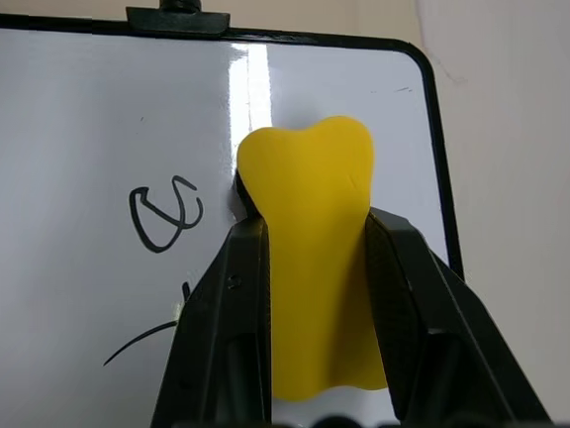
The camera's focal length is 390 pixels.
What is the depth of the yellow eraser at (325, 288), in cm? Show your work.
Actual span ≈ 6.3 cm
Edges: (301, 128), (341, 386)
Span in the image = sqrt((341 - 301)^2 + (386 - 128)^2) = 261 px
Depth = focal length * actual span / span in the image = 390 * 6.3 / 261 = 9.4 cm
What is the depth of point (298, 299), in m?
0.094
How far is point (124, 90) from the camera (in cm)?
11.6
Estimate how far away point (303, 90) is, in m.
0.128
